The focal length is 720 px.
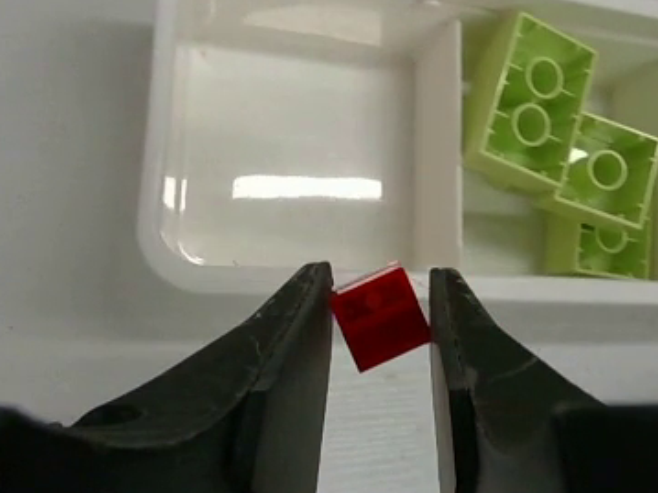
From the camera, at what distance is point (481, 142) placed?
0.678ft

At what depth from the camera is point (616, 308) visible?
272 millimetres

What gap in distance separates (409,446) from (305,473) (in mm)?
140

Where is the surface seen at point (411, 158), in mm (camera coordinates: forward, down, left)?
(252, -31, -29)

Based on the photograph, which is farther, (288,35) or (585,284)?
(288,35)

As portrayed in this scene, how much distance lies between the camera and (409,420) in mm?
246

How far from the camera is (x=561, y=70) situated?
221 millimetres

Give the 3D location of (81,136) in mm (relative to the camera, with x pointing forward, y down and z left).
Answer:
(230, -34, 76)

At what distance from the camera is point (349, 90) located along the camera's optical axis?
249mm

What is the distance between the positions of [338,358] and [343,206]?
0.167 ft

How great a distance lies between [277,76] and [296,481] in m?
0.167

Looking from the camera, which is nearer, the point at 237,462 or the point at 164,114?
the point at 237,462

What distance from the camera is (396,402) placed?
0.807ft

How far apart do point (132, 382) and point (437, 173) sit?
0.371 ft

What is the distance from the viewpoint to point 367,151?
0.249 meters

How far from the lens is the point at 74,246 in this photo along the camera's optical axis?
0.226 m

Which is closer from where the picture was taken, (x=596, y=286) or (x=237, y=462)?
(x=237, y=462)

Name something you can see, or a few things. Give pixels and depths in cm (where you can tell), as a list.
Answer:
- white container tray (178, 151)
- tiny red lego (378, 316): 14.3 cm
